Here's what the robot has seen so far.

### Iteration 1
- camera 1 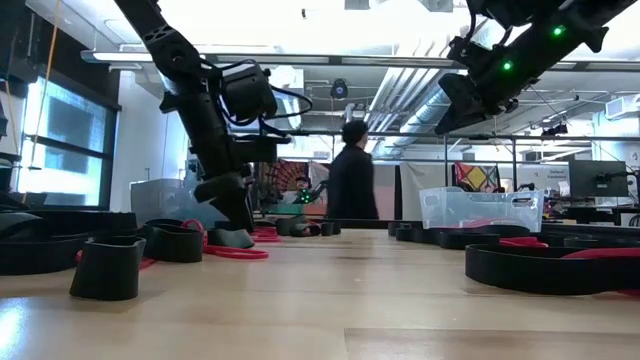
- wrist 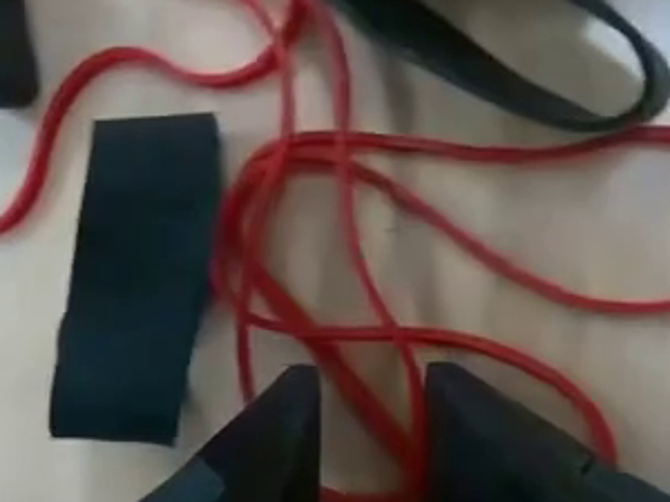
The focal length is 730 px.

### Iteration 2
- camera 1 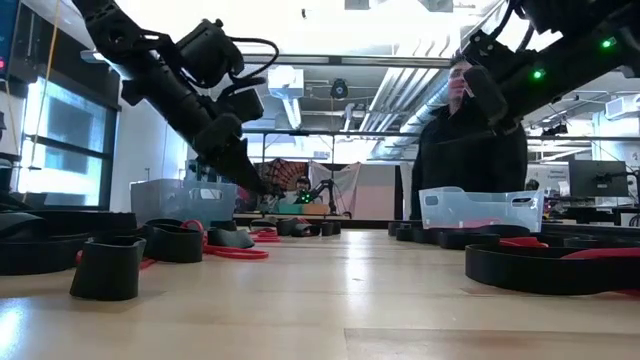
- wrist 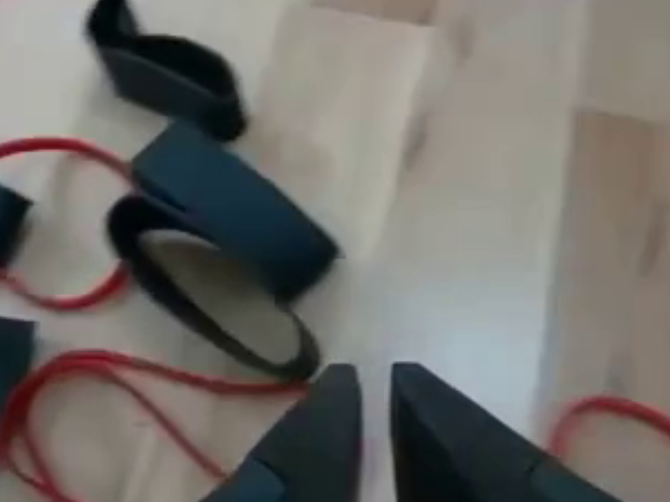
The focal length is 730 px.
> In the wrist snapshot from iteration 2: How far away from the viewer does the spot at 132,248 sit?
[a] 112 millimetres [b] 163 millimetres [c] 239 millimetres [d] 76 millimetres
b
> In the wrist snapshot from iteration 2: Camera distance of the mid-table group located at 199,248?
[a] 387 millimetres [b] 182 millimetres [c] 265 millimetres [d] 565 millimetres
b

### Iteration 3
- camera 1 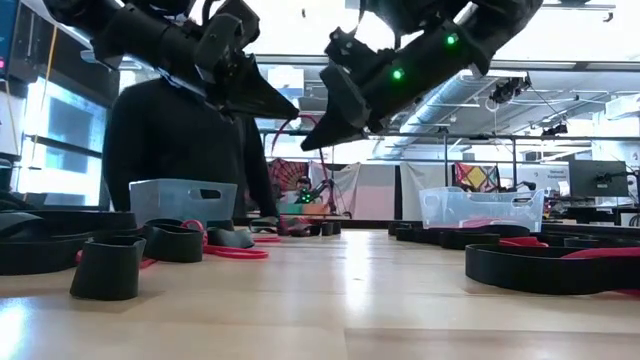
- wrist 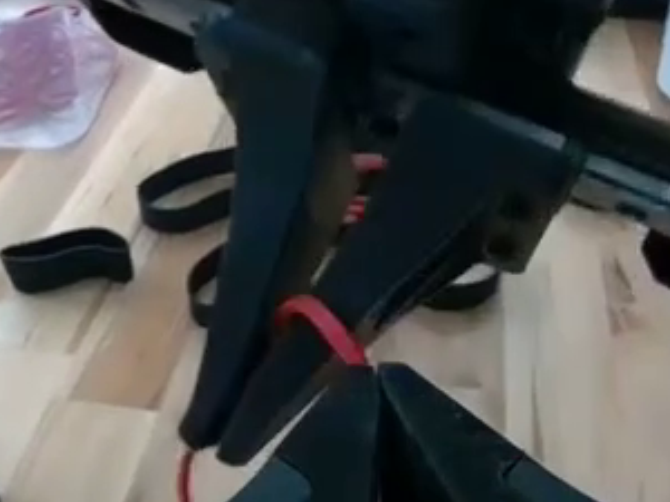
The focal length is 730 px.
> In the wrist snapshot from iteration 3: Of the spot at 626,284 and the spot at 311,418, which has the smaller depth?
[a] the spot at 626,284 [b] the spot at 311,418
b
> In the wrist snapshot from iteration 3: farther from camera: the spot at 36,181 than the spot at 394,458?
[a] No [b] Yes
b
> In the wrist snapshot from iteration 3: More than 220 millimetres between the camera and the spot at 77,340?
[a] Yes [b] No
a
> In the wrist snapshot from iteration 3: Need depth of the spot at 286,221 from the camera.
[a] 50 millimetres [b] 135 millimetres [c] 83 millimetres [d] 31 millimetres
b
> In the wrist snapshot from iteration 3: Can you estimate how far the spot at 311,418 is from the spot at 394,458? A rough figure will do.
11 millimetres
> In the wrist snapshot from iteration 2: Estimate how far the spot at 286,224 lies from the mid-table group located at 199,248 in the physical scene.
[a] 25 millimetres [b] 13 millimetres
a
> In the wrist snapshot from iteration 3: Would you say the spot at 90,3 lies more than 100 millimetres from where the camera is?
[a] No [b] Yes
b
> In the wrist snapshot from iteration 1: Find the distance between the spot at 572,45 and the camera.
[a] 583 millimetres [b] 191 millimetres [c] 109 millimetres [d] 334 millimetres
c
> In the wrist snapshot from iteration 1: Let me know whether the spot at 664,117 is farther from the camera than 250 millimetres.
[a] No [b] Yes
a
